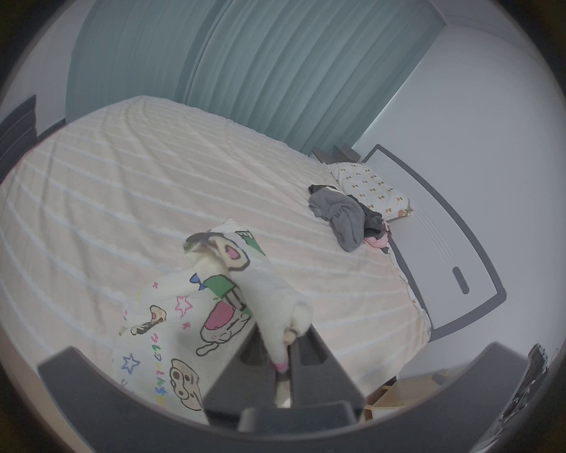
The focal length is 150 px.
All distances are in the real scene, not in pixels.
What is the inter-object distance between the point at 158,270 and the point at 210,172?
1.156ft

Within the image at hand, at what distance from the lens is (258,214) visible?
450mm

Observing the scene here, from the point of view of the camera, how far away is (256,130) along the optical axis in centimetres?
128.2

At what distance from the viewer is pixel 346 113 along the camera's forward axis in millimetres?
1257

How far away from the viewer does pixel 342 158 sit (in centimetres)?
142.7

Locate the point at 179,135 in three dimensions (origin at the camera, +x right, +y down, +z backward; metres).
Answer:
(-0.445, -0.395, -0.524)

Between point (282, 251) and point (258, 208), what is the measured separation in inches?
6.00

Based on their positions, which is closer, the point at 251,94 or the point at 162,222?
the point at 162,222

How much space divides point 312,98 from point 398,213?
3.919ft

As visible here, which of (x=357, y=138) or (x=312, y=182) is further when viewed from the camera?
(x=357, y=138)

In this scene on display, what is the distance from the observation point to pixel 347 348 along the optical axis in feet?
0.98

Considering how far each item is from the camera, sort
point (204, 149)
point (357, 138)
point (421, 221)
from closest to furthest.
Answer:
point (204, 149) → point (421, 221) → point (357, 138)

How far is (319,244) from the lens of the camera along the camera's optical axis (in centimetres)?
50.6

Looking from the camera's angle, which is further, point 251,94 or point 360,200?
point 251,94

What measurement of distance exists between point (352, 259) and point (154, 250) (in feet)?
1.98

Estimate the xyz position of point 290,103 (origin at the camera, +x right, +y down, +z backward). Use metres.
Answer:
(0.076, -1.088, -1.128)

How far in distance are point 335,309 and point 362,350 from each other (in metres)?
0.14

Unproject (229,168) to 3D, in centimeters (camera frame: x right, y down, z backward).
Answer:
(-19.4, -21.5, -53.3)

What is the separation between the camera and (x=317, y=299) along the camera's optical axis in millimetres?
360

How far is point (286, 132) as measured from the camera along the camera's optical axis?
1320mm

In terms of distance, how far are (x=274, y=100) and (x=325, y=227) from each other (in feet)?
4.00

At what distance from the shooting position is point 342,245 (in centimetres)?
55.8

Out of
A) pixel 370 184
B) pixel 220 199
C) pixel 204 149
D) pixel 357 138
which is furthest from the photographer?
pixel 357 138
